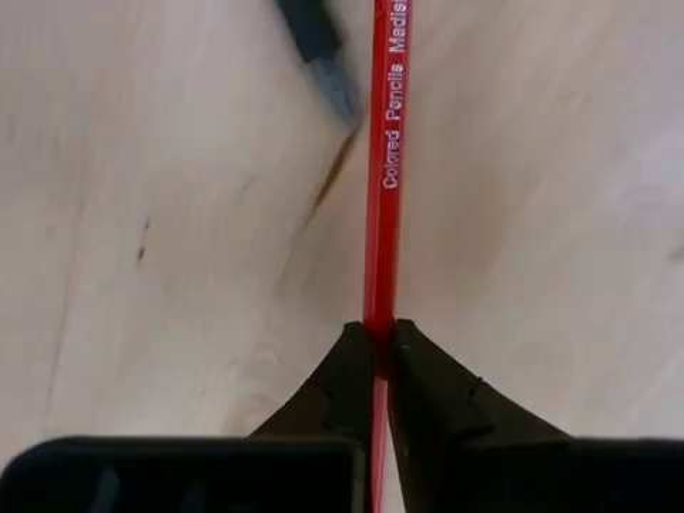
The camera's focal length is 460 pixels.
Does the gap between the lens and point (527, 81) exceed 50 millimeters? yep
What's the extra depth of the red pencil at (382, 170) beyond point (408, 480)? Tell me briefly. The gap is 23 millimeters.
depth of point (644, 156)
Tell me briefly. Depth: 107 millimeters.
